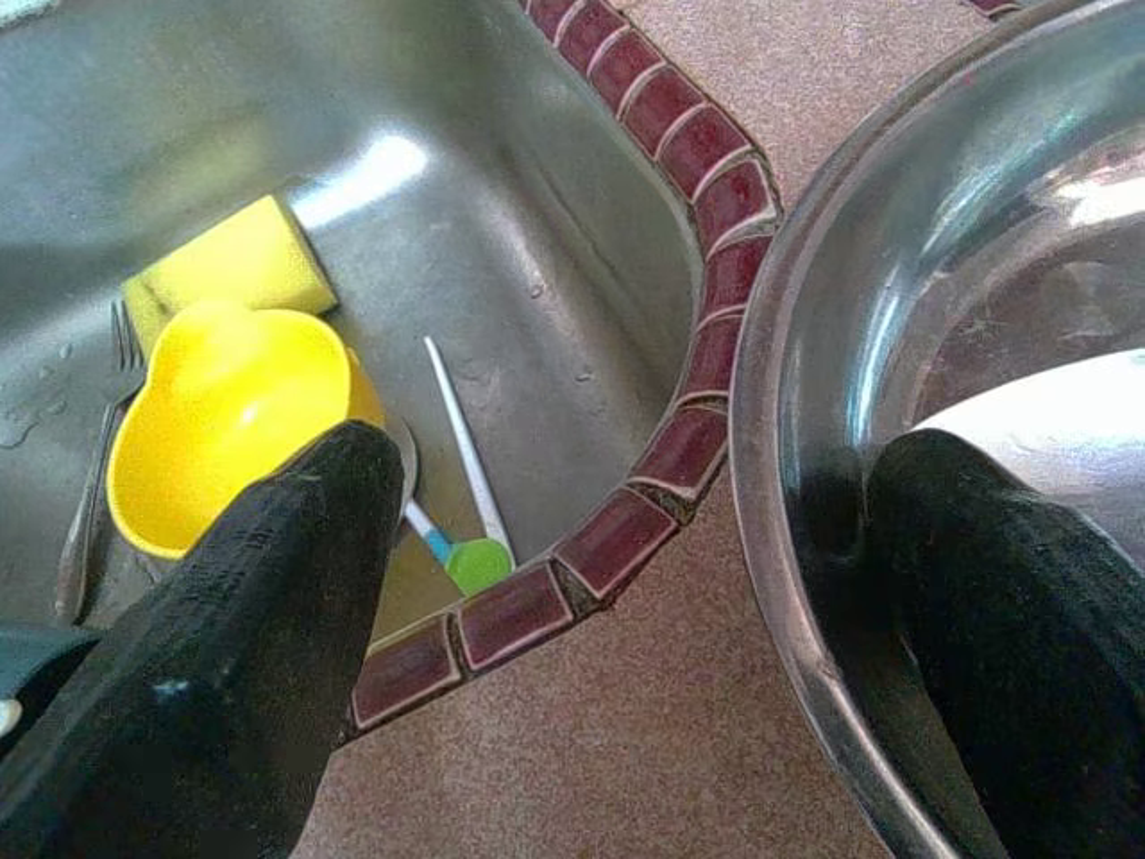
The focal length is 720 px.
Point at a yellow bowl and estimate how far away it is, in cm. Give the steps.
Pixel: (244, 385)
Edges: (107, 482), (335, 333)
Size in the image = √((335 - 107)² + (482 - 333)²) = 272 px
Real size ≈ 10.2 cm
Depth = focal length × real size / size in the image = 720 × 10.2 / 272 = 27.0 cm
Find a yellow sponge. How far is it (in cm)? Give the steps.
Pixel: (253, 260)
Edges: (138, 332), (307, 247)
Size in the image = √((307 - 138)² + (332 - 247)²) = 189 px
Real size ≈ 9.4 cm
Depth = focal length × real size / size in the image = 720 × 9.4 / 189 = 35.8 cm
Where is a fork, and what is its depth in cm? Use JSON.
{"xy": [129, 365], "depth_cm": 36.9}
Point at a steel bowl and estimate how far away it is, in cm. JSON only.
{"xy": [959, 255], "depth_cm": 12.4}
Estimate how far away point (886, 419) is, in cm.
11.3
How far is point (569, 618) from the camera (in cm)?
11.1
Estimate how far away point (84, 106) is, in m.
0.310
